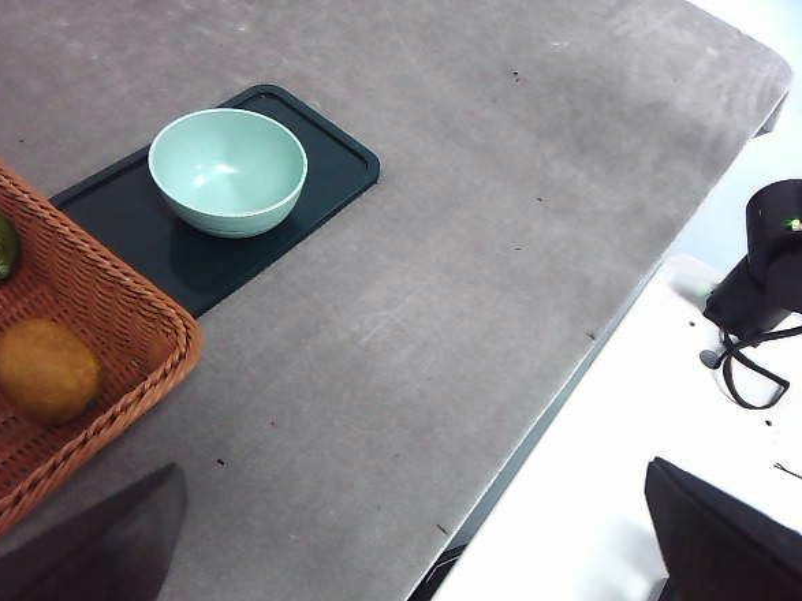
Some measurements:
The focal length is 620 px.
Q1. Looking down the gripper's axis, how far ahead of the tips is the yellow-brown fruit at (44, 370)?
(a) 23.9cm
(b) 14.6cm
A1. a

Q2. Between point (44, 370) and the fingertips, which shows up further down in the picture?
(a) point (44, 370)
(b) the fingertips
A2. b

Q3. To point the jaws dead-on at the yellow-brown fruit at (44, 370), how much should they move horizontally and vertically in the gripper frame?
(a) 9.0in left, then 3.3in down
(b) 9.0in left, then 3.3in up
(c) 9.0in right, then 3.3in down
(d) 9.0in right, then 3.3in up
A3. a

